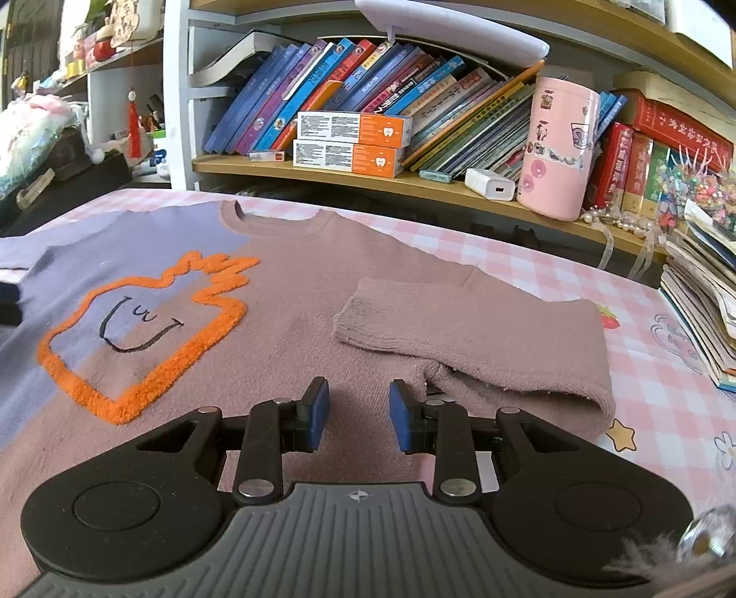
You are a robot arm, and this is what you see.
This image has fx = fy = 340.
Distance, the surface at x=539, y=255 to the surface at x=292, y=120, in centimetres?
Around 40.2 cm, point to point.
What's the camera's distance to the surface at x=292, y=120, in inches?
Roughly 18.5 in.
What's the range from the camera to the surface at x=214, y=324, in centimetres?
It's roughly 20.6 cm from the lens.
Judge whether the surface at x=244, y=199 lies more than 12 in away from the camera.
Yes
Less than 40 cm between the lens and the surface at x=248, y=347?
Yes
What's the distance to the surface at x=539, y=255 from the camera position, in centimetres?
Roughly 35.0 cm from the viewpoint.
